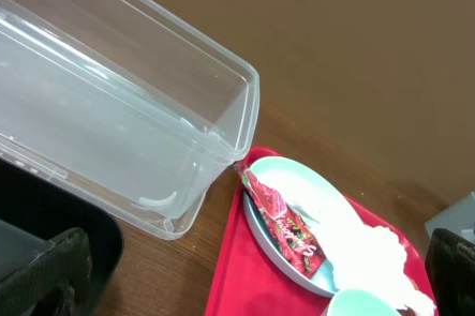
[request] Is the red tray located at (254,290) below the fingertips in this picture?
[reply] Yes.
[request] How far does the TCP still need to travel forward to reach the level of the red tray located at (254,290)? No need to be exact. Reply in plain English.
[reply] Moving straight along its axis, the tool tip reaches the level of the red tray after 135 mm.
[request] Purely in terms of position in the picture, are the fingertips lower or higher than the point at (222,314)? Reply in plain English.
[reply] In the picture, the fingertips appear higher than the point at (222,314).
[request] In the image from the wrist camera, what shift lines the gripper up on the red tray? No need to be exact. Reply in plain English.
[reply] The alignment correction needed for the red tray in the gripper frame is 5 mm left and 190 mm down.
